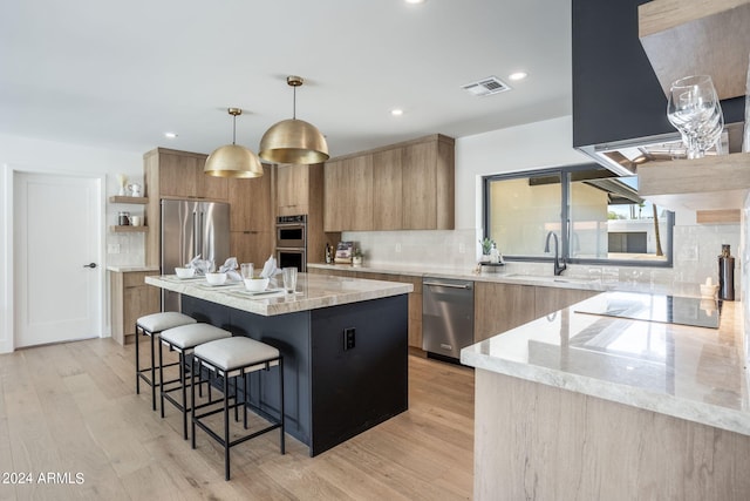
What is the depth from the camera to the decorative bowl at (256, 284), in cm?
247.3
